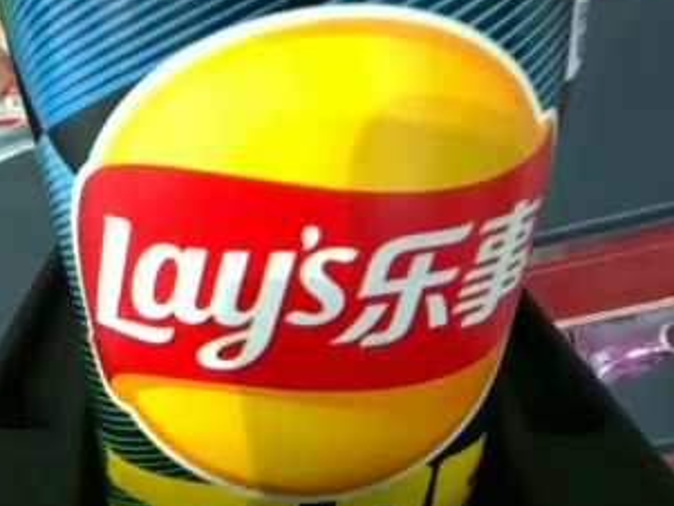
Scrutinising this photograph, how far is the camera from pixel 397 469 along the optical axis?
0.07m

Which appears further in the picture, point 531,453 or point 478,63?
point 531,453

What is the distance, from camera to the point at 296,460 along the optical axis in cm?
6.3

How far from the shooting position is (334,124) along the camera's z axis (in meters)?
0.05

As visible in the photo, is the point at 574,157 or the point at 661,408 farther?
the point at 661,408

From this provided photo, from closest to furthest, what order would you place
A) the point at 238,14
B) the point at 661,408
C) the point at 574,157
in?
the point at 238,14 < the point at 574,157 < the point at 661,408

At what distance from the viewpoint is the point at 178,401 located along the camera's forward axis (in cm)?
6.1

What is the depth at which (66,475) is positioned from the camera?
0.07m

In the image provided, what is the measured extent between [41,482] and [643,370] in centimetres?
70.5

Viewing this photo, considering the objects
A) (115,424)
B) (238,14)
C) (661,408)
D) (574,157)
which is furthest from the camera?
(661,408)

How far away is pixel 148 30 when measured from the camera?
4.5cm

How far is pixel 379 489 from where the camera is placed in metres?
0.07

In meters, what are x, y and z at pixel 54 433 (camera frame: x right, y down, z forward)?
(-0.028, 0.018, 0.070)

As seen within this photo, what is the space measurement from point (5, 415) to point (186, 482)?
0.075ft

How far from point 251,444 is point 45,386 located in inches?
1.10

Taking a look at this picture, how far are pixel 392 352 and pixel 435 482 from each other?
0.02 metres

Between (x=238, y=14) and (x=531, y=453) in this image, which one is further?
(x=531, y=453)

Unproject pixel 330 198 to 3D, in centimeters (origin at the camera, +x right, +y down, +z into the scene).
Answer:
(-0.1, -0.4, 5.1)

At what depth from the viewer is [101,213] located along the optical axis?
53mm

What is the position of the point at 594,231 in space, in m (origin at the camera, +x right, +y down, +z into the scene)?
(0.106, -0.009, 0.330)

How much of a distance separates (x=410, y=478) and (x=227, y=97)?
0.04 m

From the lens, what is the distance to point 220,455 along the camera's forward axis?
0.06 metres

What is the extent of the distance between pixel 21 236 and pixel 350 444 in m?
0.40
